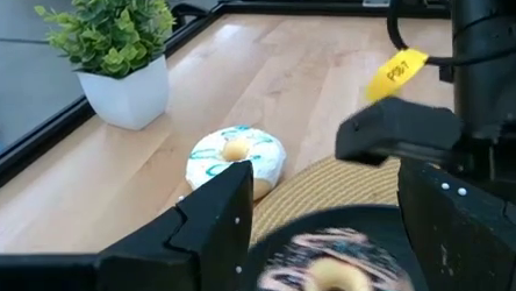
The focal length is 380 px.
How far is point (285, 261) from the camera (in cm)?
22.7
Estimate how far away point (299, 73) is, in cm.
52.1
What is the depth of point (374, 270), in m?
0.214
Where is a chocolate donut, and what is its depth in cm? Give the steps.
Location: (332, 271)
Edges: (265, 268), (400, 268)
Apparent span = 400 - 265 = 135 px
True span: about 7.9 cm
Depth = focal length * true span / apparent span = 380 * 7.9 / 135 = 22.2 cm
